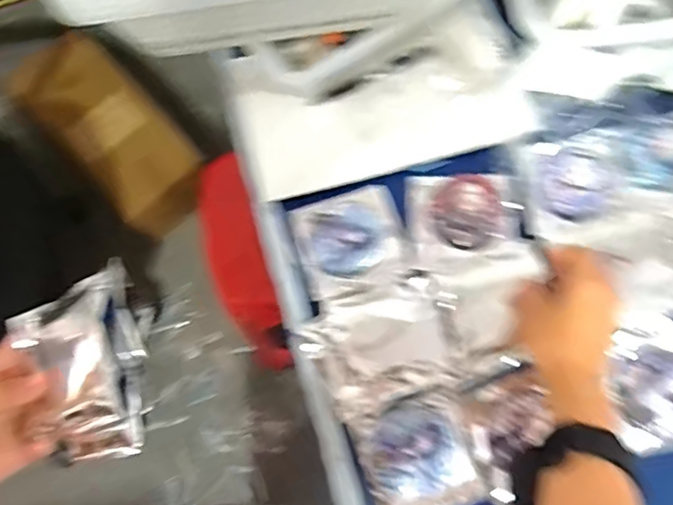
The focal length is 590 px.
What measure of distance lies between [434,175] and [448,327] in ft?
0.506

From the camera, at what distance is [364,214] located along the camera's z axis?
1.914 feet

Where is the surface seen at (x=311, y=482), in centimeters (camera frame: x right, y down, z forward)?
(-4.9, 47.1, 123.1)

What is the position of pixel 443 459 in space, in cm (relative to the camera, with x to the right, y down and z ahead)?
(9.1, 17.6, 50.7)

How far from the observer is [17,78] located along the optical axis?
4.851 ft

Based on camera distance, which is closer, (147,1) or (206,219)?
(147,1)

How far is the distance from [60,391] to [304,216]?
0.886 ft

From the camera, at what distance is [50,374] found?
0.393 m

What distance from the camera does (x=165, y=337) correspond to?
52.40 inches

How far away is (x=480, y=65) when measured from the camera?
621 millimetres

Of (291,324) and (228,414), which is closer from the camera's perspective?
(291,324)

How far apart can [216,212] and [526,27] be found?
0.590 meters

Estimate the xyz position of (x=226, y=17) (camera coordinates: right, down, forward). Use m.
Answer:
(-0.087, -0.186, 0.469)

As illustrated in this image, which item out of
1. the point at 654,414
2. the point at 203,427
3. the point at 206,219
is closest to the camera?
the point at 654,414

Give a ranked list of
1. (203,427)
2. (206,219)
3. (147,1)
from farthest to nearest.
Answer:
(203,427)
(206,219)
(147,1)

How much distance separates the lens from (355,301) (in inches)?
21.26

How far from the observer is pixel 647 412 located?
50.2 centimetres

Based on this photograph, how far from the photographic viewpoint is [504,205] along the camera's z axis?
56.0 cm

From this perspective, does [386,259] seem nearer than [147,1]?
No

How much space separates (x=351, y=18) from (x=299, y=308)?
0.267m

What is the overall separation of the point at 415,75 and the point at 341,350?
0.916 ft

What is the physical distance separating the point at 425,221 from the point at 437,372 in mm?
149

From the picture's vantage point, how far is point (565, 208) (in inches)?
21.80
